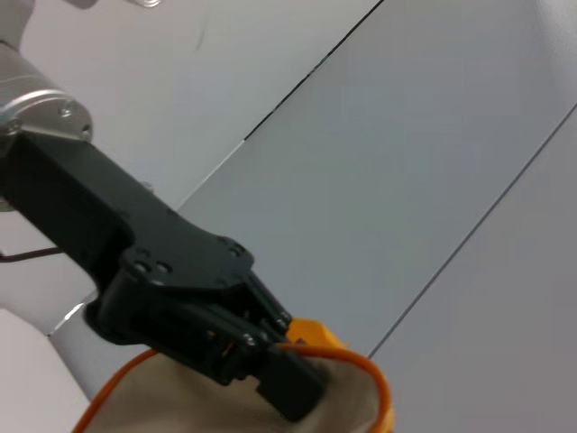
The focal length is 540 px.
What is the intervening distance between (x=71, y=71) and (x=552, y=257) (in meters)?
0.613

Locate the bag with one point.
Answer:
(208, 400)

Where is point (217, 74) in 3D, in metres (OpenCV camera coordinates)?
(-0.113, -0.210, 0.802)

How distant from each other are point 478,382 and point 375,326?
0.129 meters

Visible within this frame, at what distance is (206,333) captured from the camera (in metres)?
0.196

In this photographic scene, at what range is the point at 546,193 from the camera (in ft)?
2.179

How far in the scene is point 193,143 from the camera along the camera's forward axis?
82.6 centimetres

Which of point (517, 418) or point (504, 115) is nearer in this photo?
point (517, 418)

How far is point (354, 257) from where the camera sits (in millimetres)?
712

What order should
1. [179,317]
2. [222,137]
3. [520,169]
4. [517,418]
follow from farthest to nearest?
[222,137] → [520,169] → [517,418] → [179,317]

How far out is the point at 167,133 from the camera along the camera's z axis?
0.794 metres

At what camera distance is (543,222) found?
64.7cm

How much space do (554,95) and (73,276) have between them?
71.4 centimetres

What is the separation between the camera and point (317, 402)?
7.97 inches

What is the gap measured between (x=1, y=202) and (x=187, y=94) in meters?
0.571

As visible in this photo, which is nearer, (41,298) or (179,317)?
(179,317)

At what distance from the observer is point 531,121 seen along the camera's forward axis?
2.361 feet

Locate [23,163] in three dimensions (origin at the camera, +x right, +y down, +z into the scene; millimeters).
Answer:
(-112, -22, 228)
